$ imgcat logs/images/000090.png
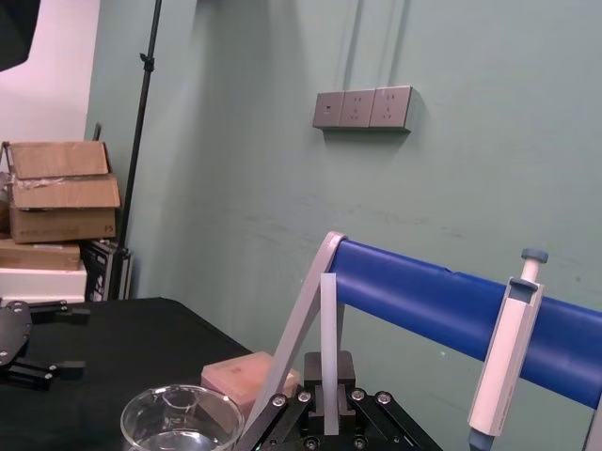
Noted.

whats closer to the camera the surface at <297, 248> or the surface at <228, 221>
surface at <297, 248>

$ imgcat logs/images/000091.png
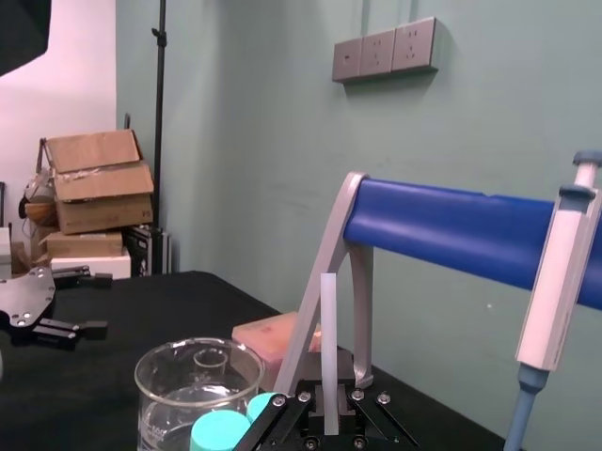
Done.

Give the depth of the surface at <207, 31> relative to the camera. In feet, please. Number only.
4.6

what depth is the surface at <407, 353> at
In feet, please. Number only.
2.6

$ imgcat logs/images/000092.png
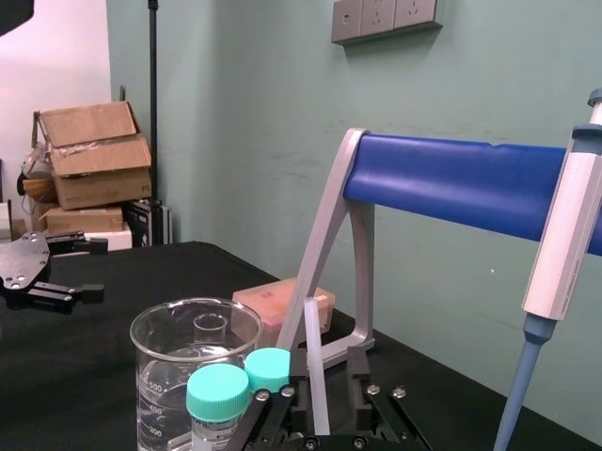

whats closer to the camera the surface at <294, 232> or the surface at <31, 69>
surface at <294, 232>

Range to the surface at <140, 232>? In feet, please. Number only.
5.8

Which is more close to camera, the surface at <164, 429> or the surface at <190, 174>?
surface at <164, 429>

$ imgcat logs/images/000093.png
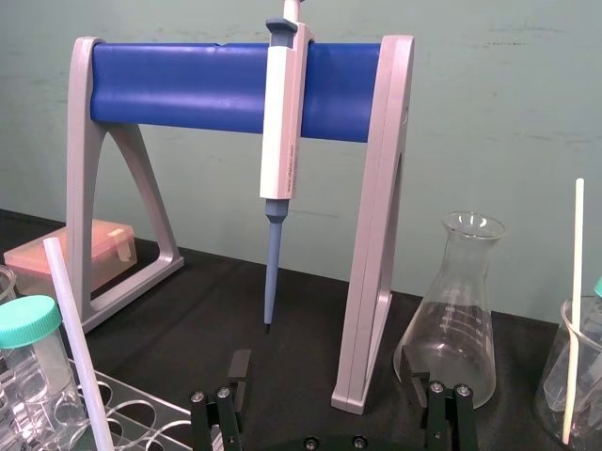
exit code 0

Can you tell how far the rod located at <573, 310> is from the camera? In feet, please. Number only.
0.9

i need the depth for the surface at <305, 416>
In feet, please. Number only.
1.0

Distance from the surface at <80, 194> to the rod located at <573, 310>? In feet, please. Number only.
1.4

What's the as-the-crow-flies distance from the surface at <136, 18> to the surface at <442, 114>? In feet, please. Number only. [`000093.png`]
2.0

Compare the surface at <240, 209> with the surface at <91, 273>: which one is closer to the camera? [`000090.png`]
surface at <240, 209>

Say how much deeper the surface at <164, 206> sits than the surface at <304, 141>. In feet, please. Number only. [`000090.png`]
1.8

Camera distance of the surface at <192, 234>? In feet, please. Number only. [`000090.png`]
4.6

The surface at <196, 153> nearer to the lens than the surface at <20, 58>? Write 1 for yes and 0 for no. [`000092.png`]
1

